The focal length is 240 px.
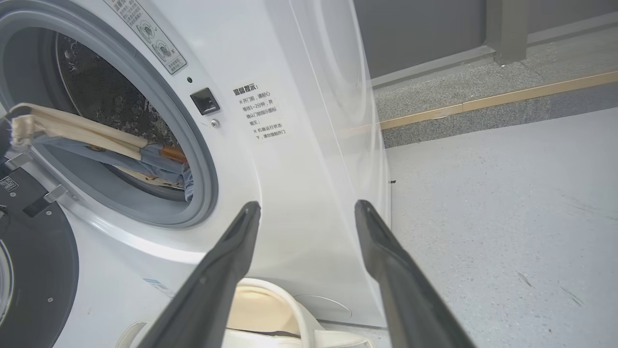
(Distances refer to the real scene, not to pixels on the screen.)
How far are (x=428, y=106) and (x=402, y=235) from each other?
1.607ft

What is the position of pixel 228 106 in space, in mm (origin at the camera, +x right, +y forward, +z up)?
(-76, 227, 64)

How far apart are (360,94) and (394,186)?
1.334ft

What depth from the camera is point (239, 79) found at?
0.619 feet

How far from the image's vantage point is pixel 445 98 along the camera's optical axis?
83.2 cm

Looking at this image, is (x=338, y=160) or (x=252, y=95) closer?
(x=252, y=95)

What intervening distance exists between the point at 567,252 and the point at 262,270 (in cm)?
60.1

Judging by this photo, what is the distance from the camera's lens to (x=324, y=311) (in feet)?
1.431

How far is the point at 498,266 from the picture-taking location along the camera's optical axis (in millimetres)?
479

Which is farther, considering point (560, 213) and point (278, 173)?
point (560, 213)

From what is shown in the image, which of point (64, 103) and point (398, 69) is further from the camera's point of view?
point (398, 69)

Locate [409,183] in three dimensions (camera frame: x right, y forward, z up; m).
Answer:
(0.314, 0.733, -0.032)

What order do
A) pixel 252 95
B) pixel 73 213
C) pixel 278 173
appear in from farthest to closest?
pixel 73 213 → pixel 278 173 → pixel 252 95

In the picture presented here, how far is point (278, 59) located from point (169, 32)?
0.338ft

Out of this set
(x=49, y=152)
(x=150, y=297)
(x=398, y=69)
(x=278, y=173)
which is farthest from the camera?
(x=398, y=69)

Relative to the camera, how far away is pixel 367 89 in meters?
0.512

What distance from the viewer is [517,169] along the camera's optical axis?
645 mm

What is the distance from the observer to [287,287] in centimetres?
41.0

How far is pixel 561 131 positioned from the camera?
2.263 feet

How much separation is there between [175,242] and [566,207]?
0.853 meters

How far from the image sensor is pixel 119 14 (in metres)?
0.196

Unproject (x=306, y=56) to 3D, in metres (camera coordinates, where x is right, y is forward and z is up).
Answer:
(-0.001, 0.209, 0.103)

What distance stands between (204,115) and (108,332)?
0.887m
